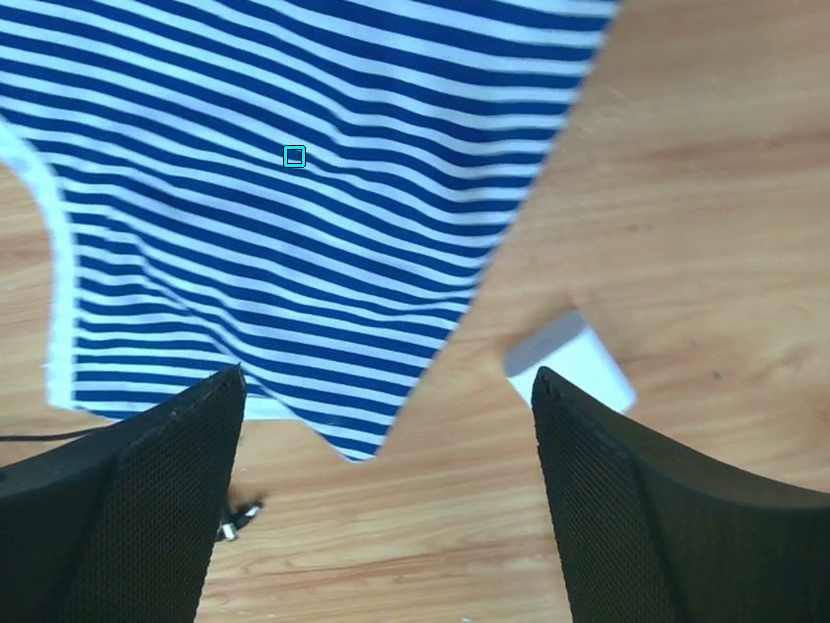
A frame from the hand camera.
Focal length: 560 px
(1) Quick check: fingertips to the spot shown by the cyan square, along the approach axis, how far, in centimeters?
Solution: 10.2 cm
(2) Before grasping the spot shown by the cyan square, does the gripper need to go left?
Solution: yes
